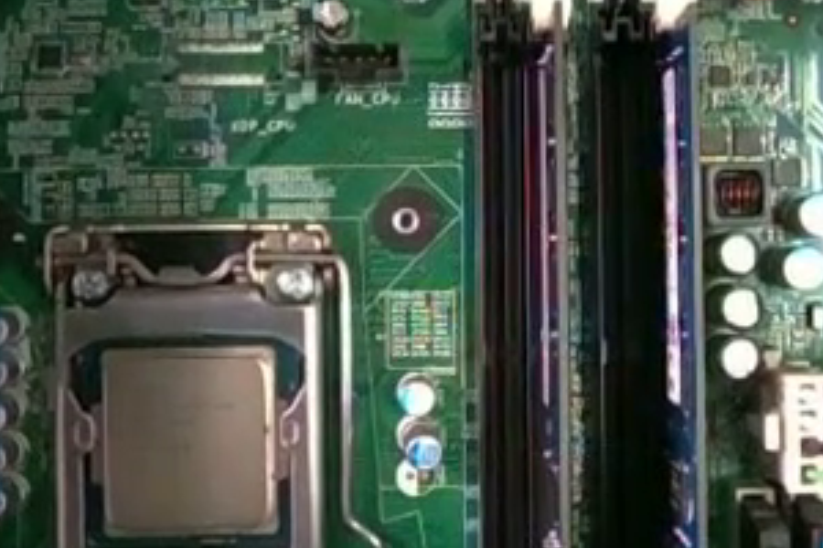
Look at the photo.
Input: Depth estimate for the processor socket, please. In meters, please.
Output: Roughly 0.187 metres.
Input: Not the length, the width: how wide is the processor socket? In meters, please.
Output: Roughly 0.030 metres.
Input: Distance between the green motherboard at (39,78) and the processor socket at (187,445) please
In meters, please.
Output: Roughly 0.071 metres.
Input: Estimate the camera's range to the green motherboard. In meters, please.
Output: Roughly 0.194 metres.
